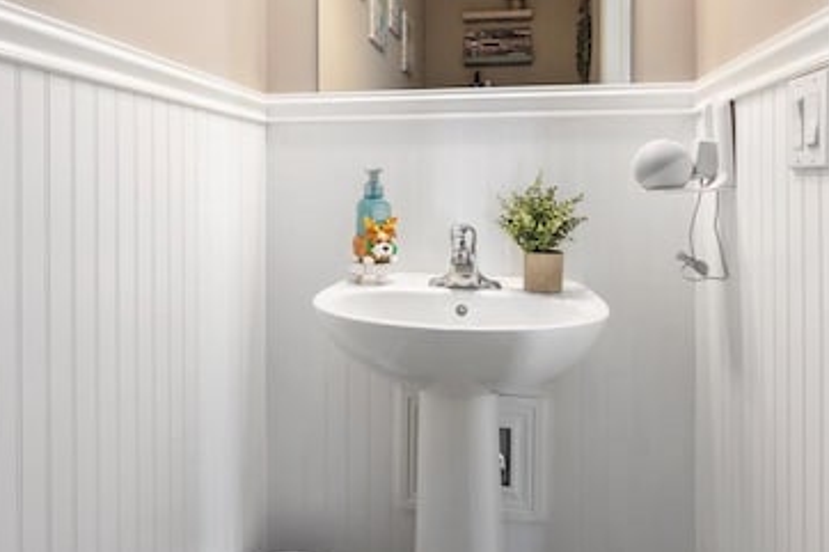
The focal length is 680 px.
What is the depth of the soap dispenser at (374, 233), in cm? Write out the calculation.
Endpoints: (378, 168), (373, 283)
True span ≈ 25.8 cm
Apparent span = sqrt((378 - 373)^2 + (283 - 168)^2) = 115 px
Depth = focal length * true span / apparent span = 680 * 25.8 / 115 = 152.6 cm
